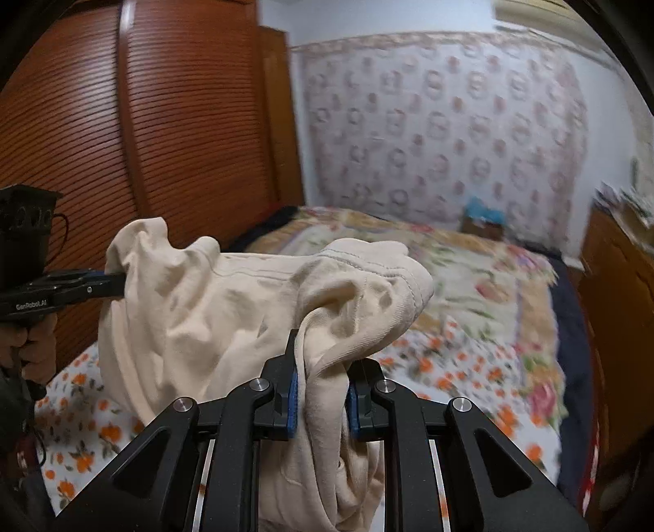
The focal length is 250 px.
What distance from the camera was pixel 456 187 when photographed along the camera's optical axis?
5.193 feet

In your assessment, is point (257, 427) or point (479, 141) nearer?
point (257, 427)

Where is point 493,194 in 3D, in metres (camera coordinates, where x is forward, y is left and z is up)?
(1.429, -1.245, 0.554)

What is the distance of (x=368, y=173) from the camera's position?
1.918m

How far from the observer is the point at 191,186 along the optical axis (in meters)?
0.903

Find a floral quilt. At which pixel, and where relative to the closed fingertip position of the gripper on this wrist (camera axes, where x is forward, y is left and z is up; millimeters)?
(491,278), offset (679, -657, 8)

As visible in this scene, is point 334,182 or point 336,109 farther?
point 334,182

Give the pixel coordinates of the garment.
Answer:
(229,311)

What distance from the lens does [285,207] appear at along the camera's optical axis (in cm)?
134.4

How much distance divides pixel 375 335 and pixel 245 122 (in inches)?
49.38

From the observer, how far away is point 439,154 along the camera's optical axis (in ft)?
5.044

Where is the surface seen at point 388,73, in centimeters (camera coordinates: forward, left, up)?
(138.7, -50.3, 146.3)

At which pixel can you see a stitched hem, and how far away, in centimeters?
(368, 266), 10.9 centimeters

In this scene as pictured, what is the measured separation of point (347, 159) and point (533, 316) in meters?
1.797

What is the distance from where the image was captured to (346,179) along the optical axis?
6.753ft

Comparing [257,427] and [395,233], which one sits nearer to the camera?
[257,427]

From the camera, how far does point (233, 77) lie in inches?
34.25

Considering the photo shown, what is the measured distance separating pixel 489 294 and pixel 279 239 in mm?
904

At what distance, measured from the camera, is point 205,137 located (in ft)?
2.898

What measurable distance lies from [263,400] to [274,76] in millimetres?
2216
